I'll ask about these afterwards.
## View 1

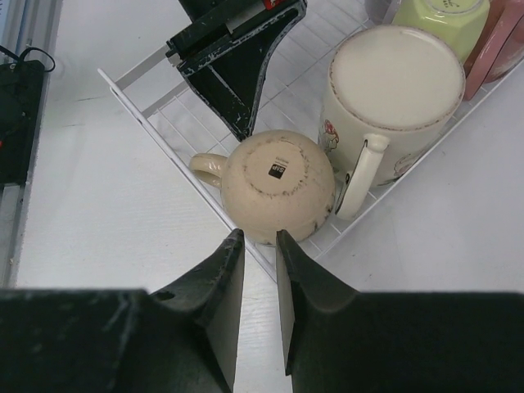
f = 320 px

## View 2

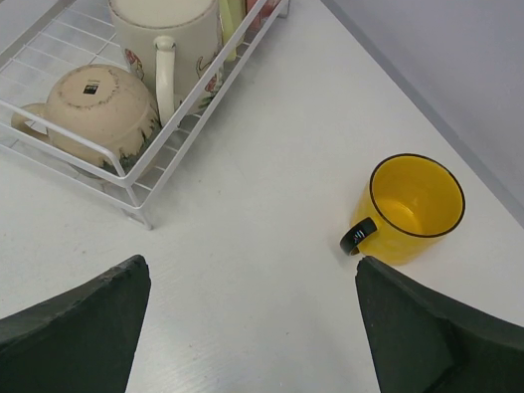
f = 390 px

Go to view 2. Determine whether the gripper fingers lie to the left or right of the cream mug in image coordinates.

right

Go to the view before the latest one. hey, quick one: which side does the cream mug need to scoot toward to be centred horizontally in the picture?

left

